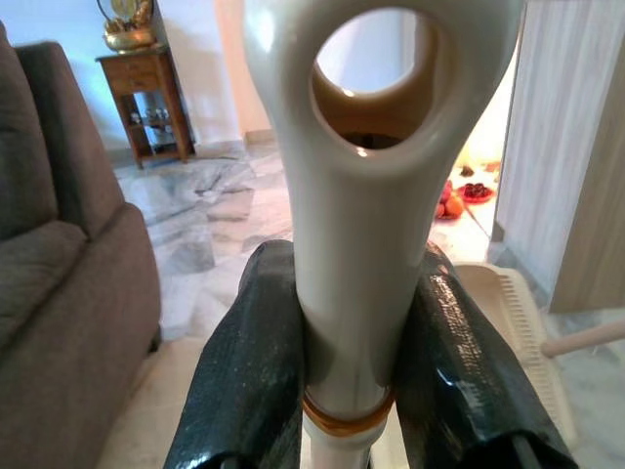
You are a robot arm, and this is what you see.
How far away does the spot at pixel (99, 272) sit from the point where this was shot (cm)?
82.8 cm
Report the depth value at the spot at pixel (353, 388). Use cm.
7.9 cm
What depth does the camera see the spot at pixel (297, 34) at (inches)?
2.1 in
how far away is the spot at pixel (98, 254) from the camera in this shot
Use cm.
83.6 cm
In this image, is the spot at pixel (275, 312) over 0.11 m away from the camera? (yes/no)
No
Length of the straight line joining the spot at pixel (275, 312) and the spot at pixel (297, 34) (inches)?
1.7 in
